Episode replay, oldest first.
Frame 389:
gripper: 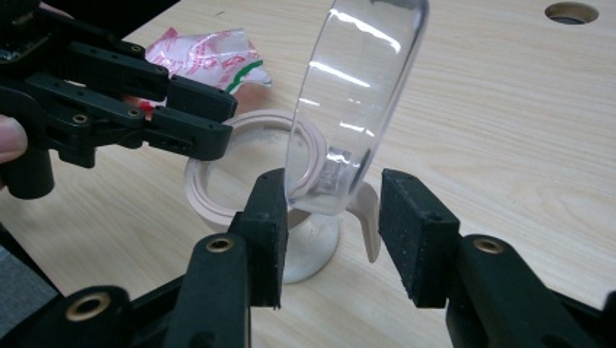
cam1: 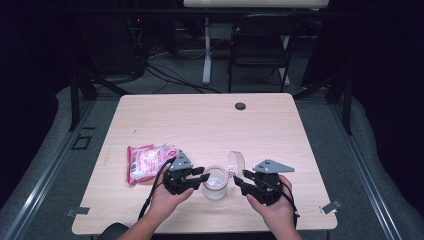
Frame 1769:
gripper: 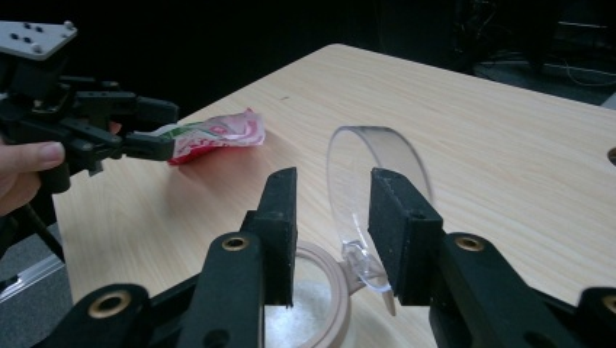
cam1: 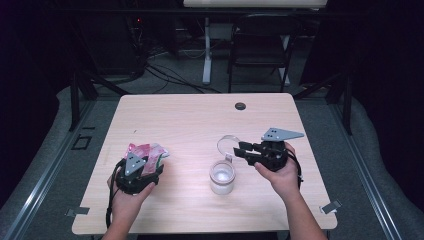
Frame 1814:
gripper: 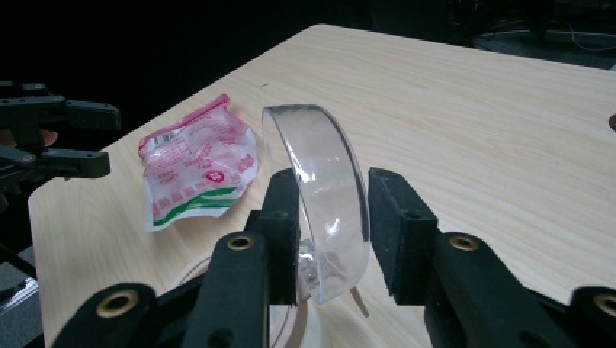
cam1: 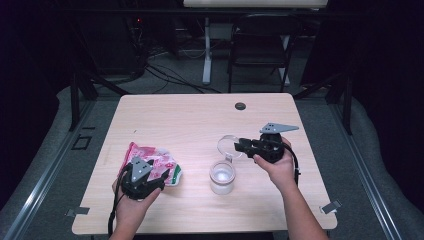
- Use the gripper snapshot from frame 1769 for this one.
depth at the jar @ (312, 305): 199 millimetres
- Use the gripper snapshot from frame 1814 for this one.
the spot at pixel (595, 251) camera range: 223 millimetres
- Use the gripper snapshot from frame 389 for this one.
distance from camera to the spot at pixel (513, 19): 359 millimetres
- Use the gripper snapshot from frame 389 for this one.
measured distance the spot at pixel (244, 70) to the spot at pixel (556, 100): 286 millimetres
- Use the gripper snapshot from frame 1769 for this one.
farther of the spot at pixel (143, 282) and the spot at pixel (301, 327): the spot at pixel (143, 282)
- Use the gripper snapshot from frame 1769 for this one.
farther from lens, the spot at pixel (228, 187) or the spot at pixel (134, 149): the spot at pixel (228, 187)
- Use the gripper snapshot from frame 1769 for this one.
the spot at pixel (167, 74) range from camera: 962 millimetres
